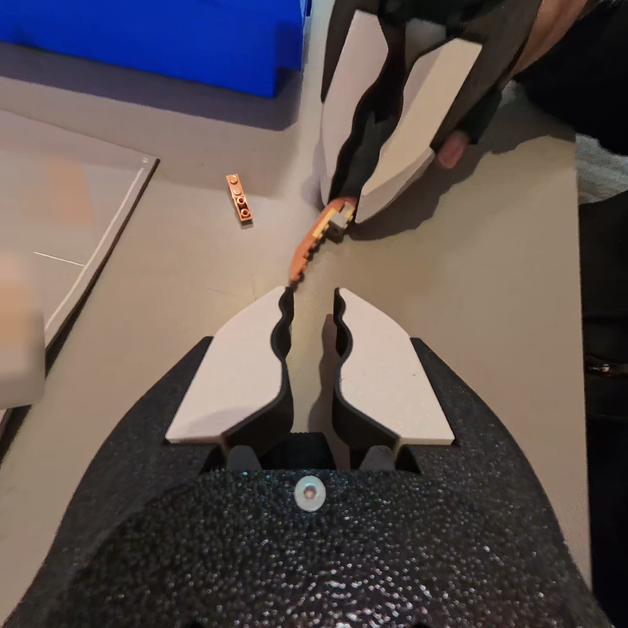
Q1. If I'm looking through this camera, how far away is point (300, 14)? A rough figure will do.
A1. Approx. 154 millimeters.

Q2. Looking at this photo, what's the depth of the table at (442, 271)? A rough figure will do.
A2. Approx. 190 millimeters.

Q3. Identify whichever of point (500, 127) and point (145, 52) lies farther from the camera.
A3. Point (500, 127).

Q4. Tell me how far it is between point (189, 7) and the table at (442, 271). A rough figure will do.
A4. Approx. 227 millimeters.

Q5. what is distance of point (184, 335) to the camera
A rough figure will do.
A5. Approx. 152 millimeters.

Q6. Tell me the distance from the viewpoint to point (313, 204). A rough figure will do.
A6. Approx. 189 millimeters.

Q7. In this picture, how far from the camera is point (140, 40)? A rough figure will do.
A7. Approx. 175 millimeters.

